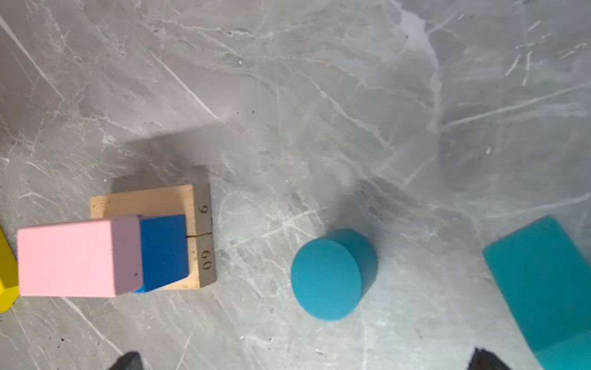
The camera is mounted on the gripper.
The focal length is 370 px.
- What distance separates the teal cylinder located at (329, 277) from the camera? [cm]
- 14.7cm
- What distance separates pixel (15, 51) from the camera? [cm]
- 27.5cm
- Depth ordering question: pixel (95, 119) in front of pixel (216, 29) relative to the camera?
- no
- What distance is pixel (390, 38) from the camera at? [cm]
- 16.4cm
